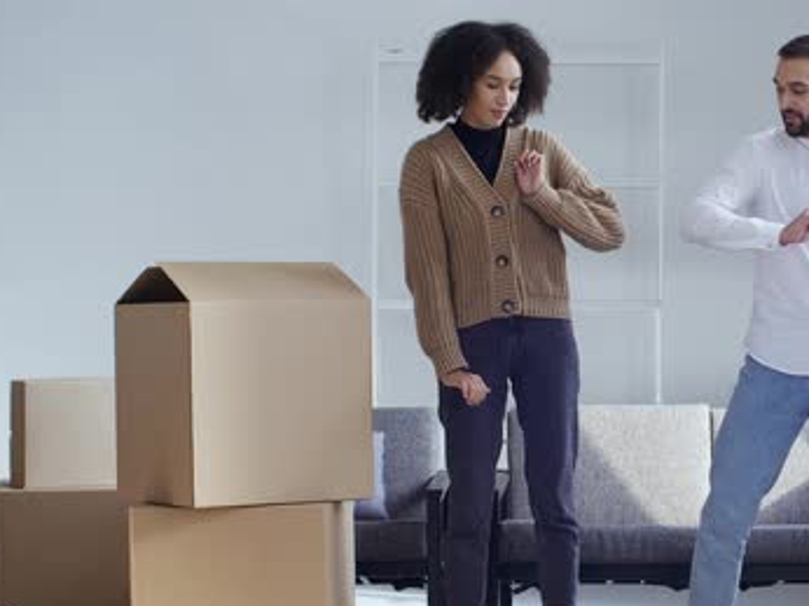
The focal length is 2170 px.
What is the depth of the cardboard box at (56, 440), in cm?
478.9
